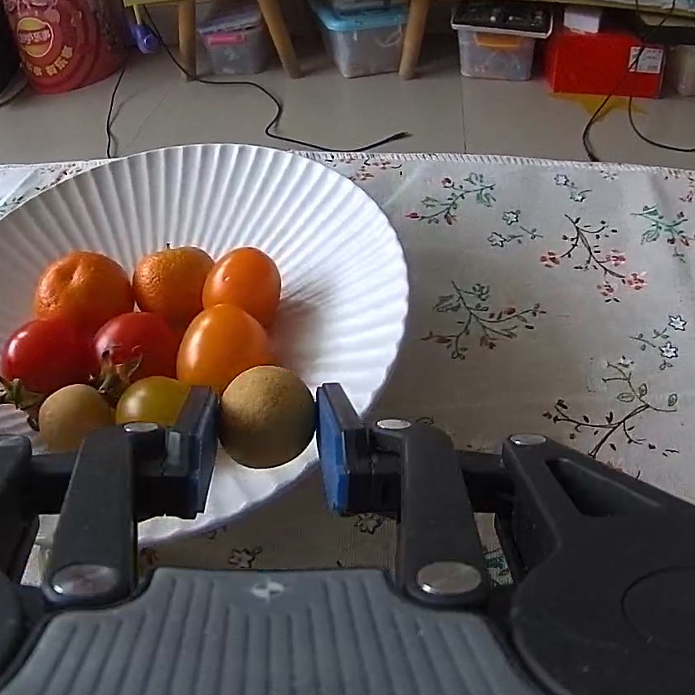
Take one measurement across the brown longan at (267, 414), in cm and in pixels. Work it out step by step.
Physical size ≈ 2.3 cm
Endpoints: (267, 366), (267, 469)
Size in pixels = 469 - 366 = 103 px
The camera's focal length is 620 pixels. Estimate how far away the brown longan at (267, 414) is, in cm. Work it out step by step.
Depth = focal length * physical size / size in pixels = 620 * 2.3 / 103 = 13.8 cm
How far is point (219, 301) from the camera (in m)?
0.230
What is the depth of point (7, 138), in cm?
118.8
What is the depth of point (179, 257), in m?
0.249
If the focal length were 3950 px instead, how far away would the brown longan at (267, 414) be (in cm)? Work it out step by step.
Depth = focal length * physical size / size in pixels = 3950 * 2.3 / 103 = 88.2 cm
